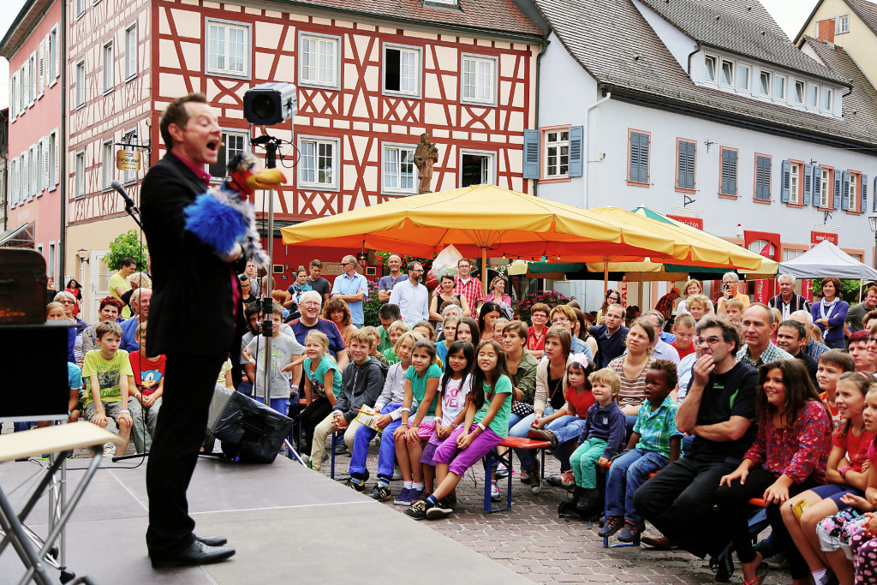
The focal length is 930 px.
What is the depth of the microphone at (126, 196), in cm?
585.5
